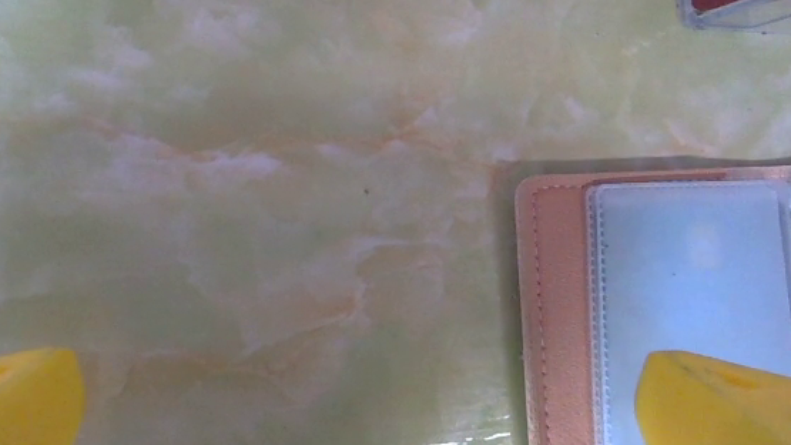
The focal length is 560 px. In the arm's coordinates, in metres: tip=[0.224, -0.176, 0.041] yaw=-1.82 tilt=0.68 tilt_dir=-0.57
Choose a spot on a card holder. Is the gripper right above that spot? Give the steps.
Card holder: at (696, 261)
Spot straight below the gripper: (326, 320)
Error right in the picture ≈ 0.089 m
Error up in the picture ≈ 0.013 m
Picture right, in the arm's axes = (cos(yaw), sin(yaw)) = (cos(-1.82), sin(-1.82)) = (-0.247, -0.969)
Picture up, in the arm's axes = (-sin(yaw), cos(yaw)) = (0.969, -0.247)
Move = error right × picture right + error up × picture up = 0.089 × (-0.247, -0.969) + 0.013 × (0.969, -0.247) = (-0.009, -0.089) m
Target = tip + move = (0.224, -0.176) + (-0.009, -0.089) = (0.215, -0.265) m
Distance to move = √((-0.009)² + (-0.089)²) = 0.089 m
Lined up (within 0.02 m)? 0.089 ≥ 0.02, so no
